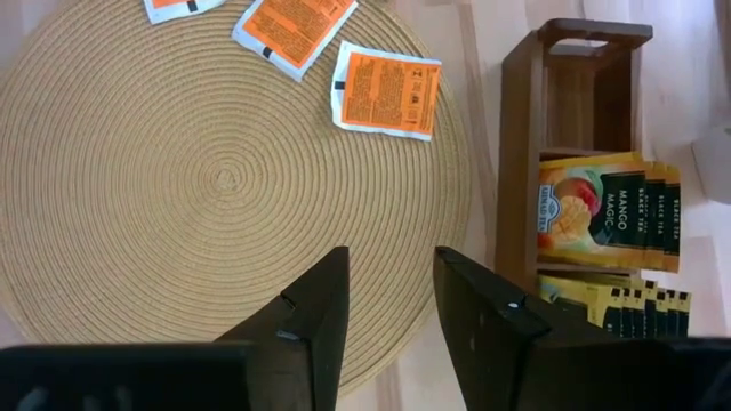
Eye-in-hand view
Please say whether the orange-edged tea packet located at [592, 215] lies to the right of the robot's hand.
Yes
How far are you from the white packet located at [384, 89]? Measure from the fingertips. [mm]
204 mm in a straight line.
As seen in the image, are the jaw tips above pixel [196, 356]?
Yes.
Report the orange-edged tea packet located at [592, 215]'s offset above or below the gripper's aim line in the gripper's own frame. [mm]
Shift 31 mm down.
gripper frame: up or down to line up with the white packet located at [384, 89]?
Move up.
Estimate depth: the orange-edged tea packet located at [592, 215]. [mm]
225 mm, roughly.
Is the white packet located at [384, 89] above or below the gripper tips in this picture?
In the picture, the white packet located at [384, 89] is above the gripper tips.
